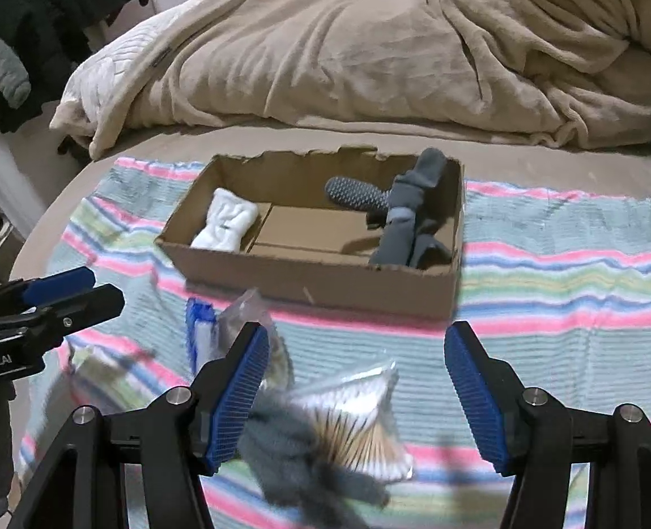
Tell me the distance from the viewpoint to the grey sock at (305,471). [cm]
roughly 18.7cm
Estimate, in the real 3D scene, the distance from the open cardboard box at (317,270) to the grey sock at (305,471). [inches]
roughly 5.3in
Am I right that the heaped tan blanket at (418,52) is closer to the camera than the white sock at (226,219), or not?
no
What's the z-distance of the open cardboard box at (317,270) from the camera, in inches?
roughly 9.4in
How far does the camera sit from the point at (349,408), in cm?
roughly 21.1cm
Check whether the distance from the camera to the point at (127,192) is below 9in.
no
